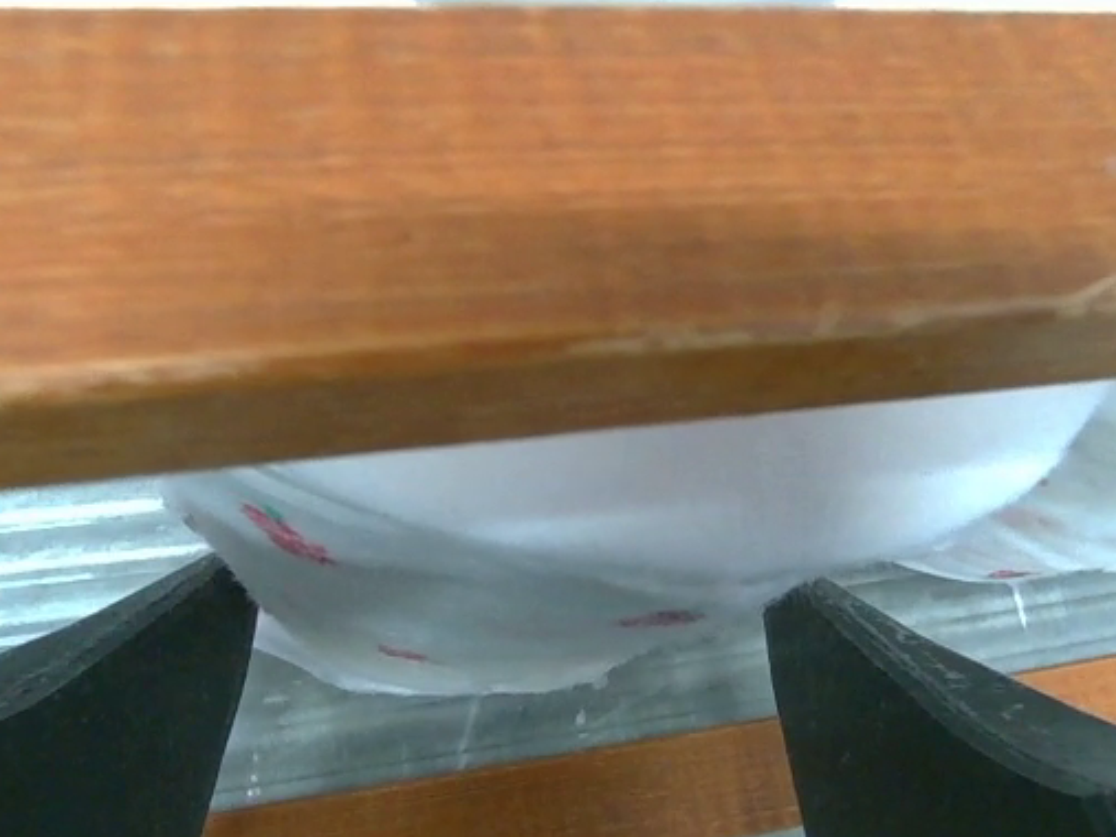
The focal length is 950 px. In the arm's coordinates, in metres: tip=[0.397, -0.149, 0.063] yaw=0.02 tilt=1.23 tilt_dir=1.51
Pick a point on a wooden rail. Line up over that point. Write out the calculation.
Wooden rail: pixel (496, 197)
Going straight down, the gripper lands at: (506, 577)
Offset right in the picture ≈ -0.019 m
Offset up in the picture ≈ -0.009 m (measured parallel to the ground, though from here the point appears above the landing spot)
Picture right, in the arm's axes = (cos(yaw), sin(yaw)) = (cos(0.02), sin(0.02)) = (1.000, 0.020)
Picture up, in the arm's axes = (-sin(yaw), cos(yaw)) = (-0.020, 1.000)
Move = offset right × picture right + offset up × picture up = -0.019 × (1.000, 0.020) + (-0.009) × (-0.020, 1.000) = (-0.019, -0.009) m
Goal = tip + move = (0.397, -0.149) + (-0.019, -0.009) = (0.378, -0.158) m
Length of the move = √((-0.019)² + (-0.009)²) = 0.021 m
Lined up before the move (within 0.02 m)? 0.021 ≥ 0.02, so no
